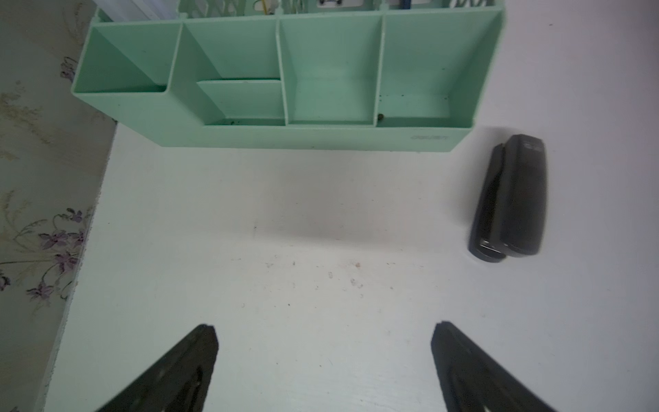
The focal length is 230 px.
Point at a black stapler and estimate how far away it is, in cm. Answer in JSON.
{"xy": [509, 219], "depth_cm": 17.8}
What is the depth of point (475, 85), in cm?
19.1
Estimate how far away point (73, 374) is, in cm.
23.0
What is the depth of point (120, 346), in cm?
23.0
